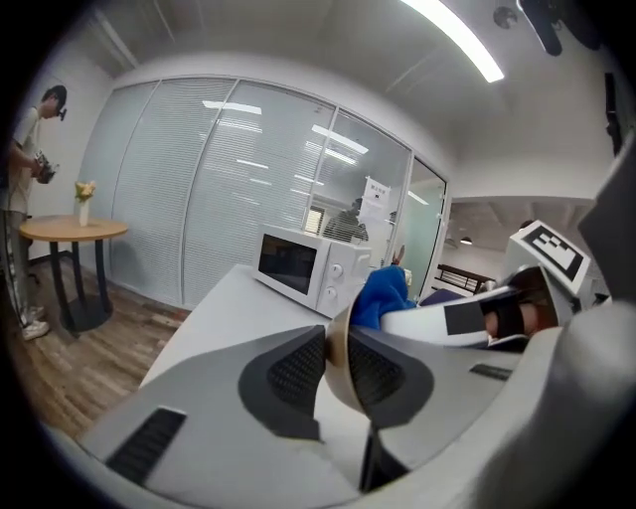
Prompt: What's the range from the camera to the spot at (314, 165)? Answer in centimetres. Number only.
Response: 130.8

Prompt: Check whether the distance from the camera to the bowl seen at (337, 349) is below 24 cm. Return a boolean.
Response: true

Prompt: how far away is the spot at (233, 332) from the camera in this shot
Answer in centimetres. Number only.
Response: 30.6

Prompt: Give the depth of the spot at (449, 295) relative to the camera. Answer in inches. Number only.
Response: 35.8

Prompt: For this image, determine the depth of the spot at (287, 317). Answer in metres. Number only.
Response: 0.429

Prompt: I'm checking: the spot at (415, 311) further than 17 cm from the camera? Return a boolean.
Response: false

